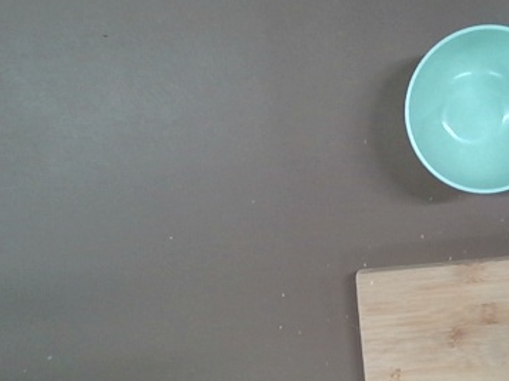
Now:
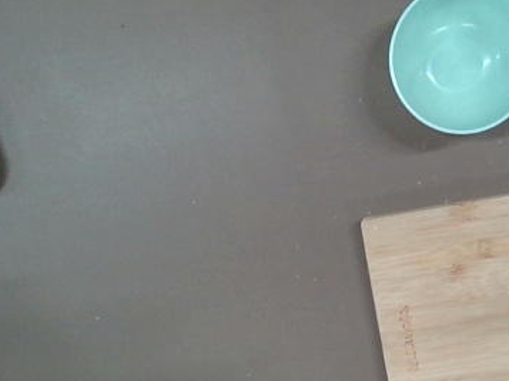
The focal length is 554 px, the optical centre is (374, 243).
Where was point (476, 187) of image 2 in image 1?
[484, 246]
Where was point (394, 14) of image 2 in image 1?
[412, 53]
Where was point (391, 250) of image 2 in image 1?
[386, 308]
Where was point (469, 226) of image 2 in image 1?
[474, 288]
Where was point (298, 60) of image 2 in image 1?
[301, 92]
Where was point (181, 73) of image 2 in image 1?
[168, 94]
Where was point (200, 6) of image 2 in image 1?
[196, 22]
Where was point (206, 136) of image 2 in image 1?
[190, 166]
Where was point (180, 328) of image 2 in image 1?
[144, 375]
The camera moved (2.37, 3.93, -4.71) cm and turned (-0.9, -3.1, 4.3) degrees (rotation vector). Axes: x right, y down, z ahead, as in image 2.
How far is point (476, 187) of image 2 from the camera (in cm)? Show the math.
Match in image 1: (484, 246)
Lens distortion: small
Corrected for the turn = (484, 246) rotated by (0.9, 3.1, -4.3) degrees = (515, 228)
Parallax in y = 228 - 187 = 41 px
Pixels from centre = 228 - 243 = -15 px
Depth = (focal length · move down - pixels from centre · move ahead) / parallax = (554 · 3.93 - (-15) · (-4.71)) / 41 = (2177.22 - 70.65) / 41 = 2106.57 / 41 = 51.4 cm
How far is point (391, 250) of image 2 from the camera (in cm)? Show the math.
Match in image 1: (386, 308)
Lens distortion: small
Corrected for the turn = (386, 308) rotated by (0.9, 3.1, -4.3) degrees = (421, 297)
Parallax in y = 297 - 250 = 47 px
Pixels from centre = 297 - 243 = 54 px
Depth = (focal length · move down - pixels from centre · move ahead) / parallax = (554 · 3.93 - 54 · (-4.71)) / 47 = (2177.22 - (-254.34)) / 47 = 2431.56 / 47 = 51.7 cm
